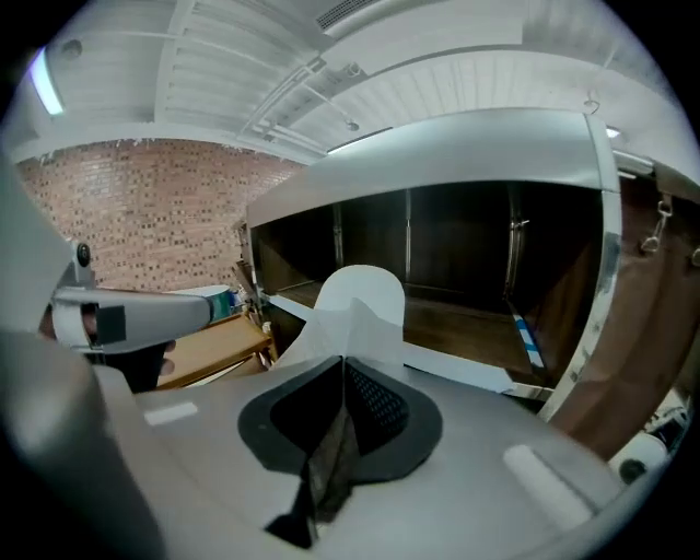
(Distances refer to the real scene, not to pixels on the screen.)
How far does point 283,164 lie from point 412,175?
3149 mm

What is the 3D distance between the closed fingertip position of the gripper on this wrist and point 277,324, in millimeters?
568

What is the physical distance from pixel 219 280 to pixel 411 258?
236.4 centimetres

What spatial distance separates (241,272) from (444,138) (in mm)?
662

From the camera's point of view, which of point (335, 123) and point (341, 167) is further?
point (335, 123)

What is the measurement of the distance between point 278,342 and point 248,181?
254.3 cm

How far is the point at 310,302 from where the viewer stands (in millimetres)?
464

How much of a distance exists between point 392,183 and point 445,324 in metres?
0.289

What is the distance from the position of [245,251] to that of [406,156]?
681mm

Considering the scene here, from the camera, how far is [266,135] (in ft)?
6.103

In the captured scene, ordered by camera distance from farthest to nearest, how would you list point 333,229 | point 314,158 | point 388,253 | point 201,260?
point 314,158, point 201,260, point 333,229, point 388,253

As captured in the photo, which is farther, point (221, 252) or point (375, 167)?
point (221, 252)

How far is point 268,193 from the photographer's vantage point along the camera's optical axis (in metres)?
0.354

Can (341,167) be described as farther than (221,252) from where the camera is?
No

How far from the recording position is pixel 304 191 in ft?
0.891

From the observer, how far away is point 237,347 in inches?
16.81

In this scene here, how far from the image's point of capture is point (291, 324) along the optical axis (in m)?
0.652

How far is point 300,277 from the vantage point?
2.222ft

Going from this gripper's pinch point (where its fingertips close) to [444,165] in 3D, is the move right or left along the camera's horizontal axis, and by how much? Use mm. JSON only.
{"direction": "right", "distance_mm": 106}

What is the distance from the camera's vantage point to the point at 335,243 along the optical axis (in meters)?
0.826

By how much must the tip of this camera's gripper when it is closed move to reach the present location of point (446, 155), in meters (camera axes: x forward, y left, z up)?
(0.021, -0.107, 0.173)

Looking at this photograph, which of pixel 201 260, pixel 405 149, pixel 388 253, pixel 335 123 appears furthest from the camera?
pixel 335 123

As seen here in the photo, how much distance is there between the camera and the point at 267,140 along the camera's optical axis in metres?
2.044

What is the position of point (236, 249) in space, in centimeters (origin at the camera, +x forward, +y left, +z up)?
(207.2, 154.8, 36.9)

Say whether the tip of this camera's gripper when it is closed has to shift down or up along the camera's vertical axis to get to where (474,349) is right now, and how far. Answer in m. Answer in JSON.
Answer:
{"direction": "down", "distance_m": 0.065}

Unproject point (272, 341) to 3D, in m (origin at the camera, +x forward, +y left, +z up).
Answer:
(0.485, 0.236, -0.212)

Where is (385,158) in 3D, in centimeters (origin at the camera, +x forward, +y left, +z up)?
(16.8, -4.6, 14.0)
